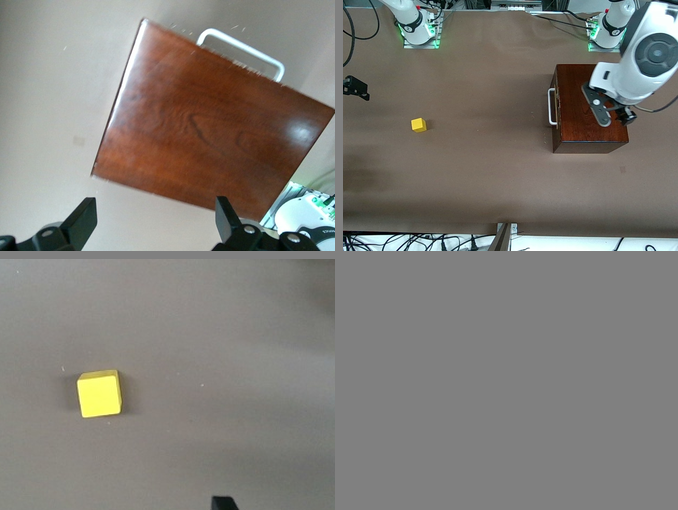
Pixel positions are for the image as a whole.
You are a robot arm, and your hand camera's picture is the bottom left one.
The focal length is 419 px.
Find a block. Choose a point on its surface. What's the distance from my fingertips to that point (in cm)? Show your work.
Where the fingertips would meet: at (92, 506), depth ≈ 16.4 cm
Block: at (99, 394), depth ≈ 52.9 cm
Forward = object depth - fingertip depth = 52.9 - 16.4 = 36.5 cm
Right of the fingertips ≈ -1.5 cm
Down from the fingertips ≈ -0.9 cm
Straight-line distance = sqrt(forward^2 + right^2 + down^2) = sqrt(36.5^2 + (-1.5)^2 + (-0.9)^2) = 36.5 cm
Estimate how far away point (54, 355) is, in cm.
56.9
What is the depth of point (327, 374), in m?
0.555
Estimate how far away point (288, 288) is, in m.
0.542
